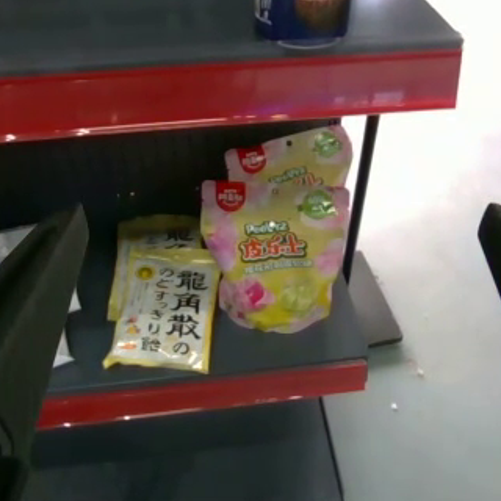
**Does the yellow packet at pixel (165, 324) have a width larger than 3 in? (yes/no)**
Yes

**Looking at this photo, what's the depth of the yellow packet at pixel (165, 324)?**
Maybe 0.682 m.

